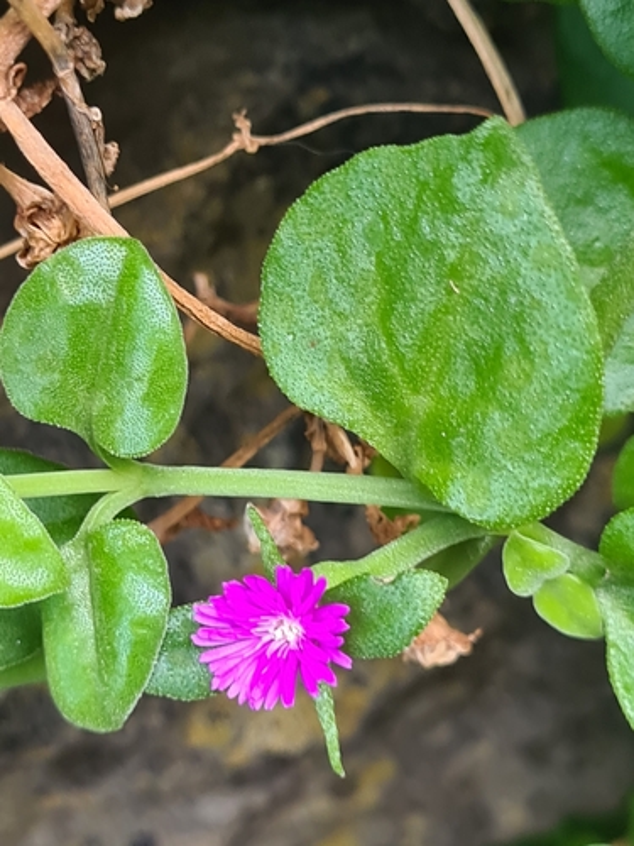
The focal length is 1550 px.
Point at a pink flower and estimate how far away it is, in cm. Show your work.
Location: (271, 637)
Edges: (196, 645), (347, 625)
Span in pixels = sqrt((347 - 196)**2 + (645 - 625)**2) = 152 px
Actual span ~ 1.4 cm
Depth = focal length * actual span / span in pixels = 1550 * 1.4 / 152 = 14.3 cm
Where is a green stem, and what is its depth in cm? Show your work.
Location: (227, 484)
Edges: (7, 477), (443, 508)
Span in pixels = sqrt((443 - 7)**2 + (508 - 477)**2) = 437 px
Actual span ~ 4.0 cm
Depth = focal length * actual span / span in pixels = 1550 * 4.0 / 437 = 14.2 cm
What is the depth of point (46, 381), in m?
0.140
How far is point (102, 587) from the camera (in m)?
0.137
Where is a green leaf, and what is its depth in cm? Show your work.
Location: (440, 322)
Edges: (349, 163), (552, 508)
Span in pixels = sqrt((552 - 349)**2 + (508 - 163)**2) = 400 px
Actual span ~ 3.4 cm
Depth = focal length * actual span / span in pixels = 1550 * 3.4 / 400 = 13.2 cm
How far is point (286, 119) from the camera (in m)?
0.190
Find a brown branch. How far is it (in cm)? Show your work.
Location: (232, 461)
Edges: (154, 533), (296, 406)
Span in pixels = sqrt((296 - 154)**2 + (533 - 406)**2) = 191 px
Actual span ~ 2.1 cm
Depth = focal length * actual span / span in pixels = 1550 * 2.1 / 191 = 17.0 cm
